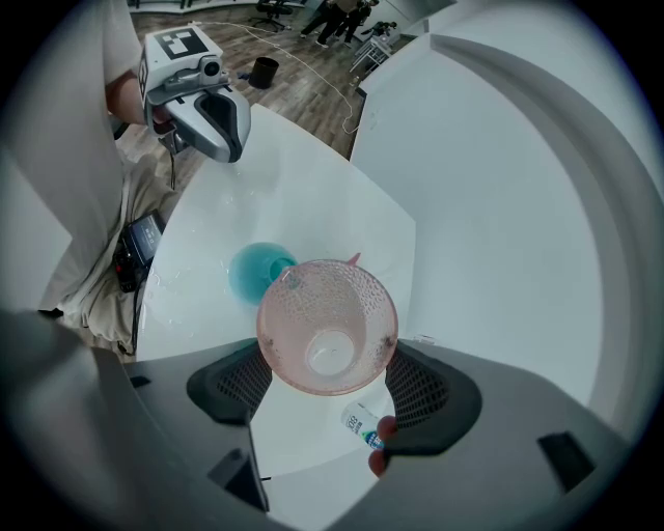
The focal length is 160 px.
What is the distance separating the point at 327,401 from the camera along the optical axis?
10.77 inches

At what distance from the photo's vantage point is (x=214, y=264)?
195mm

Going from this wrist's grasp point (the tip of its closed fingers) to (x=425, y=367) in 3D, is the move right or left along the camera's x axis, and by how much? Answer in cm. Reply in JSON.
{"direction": "right", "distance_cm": 4.7}

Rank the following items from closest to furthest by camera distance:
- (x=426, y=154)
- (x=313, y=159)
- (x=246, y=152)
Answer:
(x=246, y=152) → (x=313, y=159) → (x=426, y=154)

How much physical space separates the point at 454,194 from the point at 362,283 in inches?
25.31

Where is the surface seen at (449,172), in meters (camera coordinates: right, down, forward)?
(0.495, -0.370, 0.504)

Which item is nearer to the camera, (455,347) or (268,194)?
(268,194)

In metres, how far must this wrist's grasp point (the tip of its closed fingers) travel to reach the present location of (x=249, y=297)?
0.080

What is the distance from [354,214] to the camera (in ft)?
1.156

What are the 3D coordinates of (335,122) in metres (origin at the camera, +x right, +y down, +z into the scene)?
(0.055, -1.458, 1.323)

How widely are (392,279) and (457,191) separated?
0.440m

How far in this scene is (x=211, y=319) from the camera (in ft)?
0.606

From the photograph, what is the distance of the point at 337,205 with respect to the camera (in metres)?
0.328

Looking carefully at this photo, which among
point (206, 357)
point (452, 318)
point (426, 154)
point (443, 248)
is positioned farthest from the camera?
point (426, 154)

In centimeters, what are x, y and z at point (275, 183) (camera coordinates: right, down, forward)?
(-9.8, -14.1, 25.4)

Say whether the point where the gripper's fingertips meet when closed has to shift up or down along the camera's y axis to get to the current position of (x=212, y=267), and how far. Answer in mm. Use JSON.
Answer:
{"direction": "up", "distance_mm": 45}

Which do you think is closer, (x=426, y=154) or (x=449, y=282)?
(x=449, y=282)

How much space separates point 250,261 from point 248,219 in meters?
0.133

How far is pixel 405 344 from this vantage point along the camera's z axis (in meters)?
0.074

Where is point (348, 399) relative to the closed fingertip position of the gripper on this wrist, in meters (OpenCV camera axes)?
(0.049, 0.279, 0.196)

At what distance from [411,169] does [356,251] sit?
67.6 centimetres

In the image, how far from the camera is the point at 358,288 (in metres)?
0.096

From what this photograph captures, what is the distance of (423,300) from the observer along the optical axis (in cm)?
46.7

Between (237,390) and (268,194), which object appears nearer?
(237,390)

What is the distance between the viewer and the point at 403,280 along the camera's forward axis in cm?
44.9

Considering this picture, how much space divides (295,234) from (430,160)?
77.9 centimetres

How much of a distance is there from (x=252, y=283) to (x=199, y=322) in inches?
5.71
